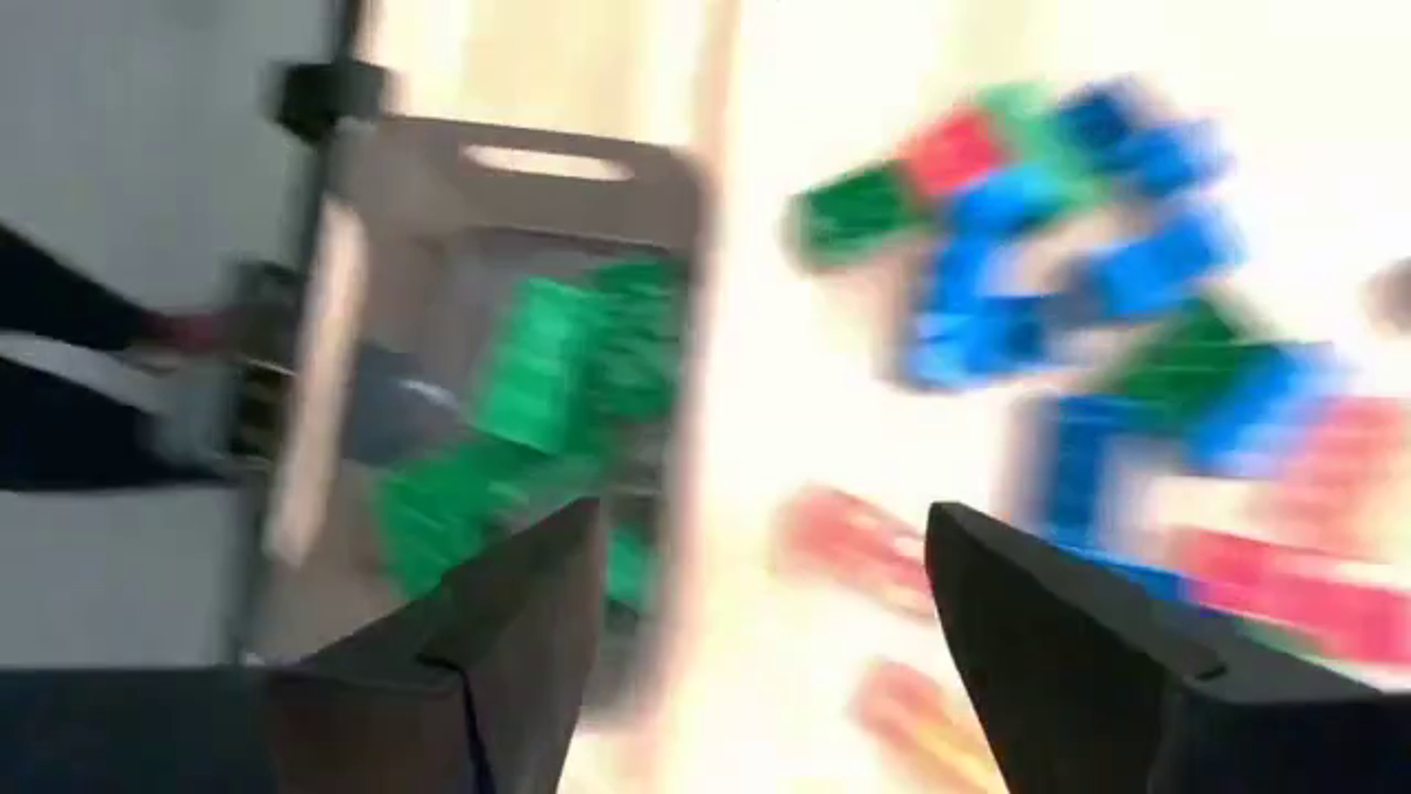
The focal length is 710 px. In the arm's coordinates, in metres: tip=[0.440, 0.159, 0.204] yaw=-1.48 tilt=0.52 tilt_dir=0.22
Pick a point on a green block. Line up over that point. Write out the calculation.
Green block: at (865, 208)
Going straight down, the gripper lands at: (771, 518)
Gap right in the picture ≈ 0.042 m
Gap up in the picture ≈ 0.134 m
Picture right, in the arm's axes = (cos(yaw), sin(yaw)) = (cos(-1.48), sin(-1.48)) = (0.091, -0.996)
Picture up, in the arm's axes = (-sin(yaw), cos(yaw)) = (0.996, 0.091)
Move = gap right · picture right + gap up · picture up = 0.042 · (0.091, -0.996) + 0.134 · (0.996, 0.091) = (0.137, -0.030) m
Target = tip + move = (0.440, 0.159) + (0.137, -0.030) = (0.577, 0.129) m
Distance to move = √(0.137² + (-0.030)²) = 0.140 m
Lined up to begin with (within 0.02 m)? 0.140 ≥ 0.02, so no
